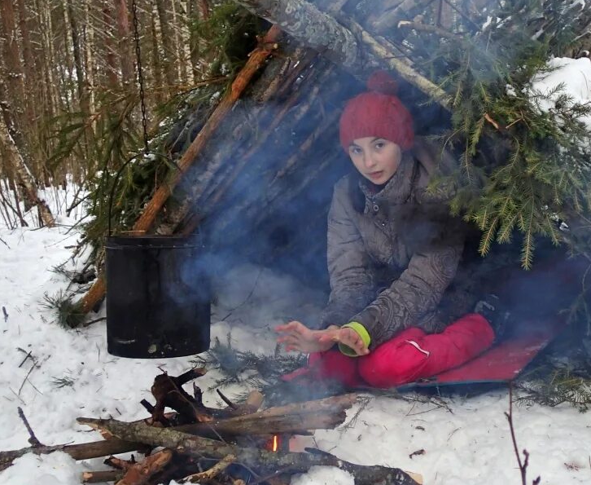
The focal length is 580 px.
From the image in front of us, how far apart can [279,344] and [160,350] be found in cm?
65

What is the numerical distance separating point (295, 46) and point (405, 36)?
660 mm

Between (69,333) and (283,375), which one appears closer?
(283,375)

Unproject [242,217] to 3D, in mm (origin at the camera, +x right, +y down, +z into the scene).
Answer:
(-323, -156, 3617)

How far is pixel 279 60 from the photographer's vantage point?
9.18 ft

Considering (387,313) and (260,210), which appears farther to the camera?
(260,210)

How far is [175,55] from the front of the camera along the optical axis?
10709 millimetres

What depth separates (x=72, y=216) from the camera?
33.0 ft

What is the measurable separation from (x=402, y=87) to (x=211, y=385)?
1.81 m

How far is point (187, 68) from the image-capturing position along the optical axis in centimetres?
979

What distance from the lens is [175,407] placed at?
2.35m

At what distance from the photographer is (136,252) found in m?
2.76

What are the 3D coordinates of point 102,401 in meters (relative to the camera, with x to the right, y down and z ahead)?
(-0.94, 0.77, 2.86)

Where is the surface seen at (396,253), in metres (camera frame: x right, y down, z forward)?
(0.57, 0.06, 3.26)

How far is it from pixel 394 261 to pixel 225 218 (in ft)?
3.42

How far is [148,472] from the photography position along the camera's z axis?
203 cm

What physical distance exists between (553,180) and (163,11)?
8049 millimetres

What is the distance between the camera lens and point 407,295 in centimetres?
293

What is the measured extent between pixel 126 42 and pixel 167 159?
281 inches

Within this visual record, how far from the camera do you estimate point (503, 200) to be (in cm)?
249
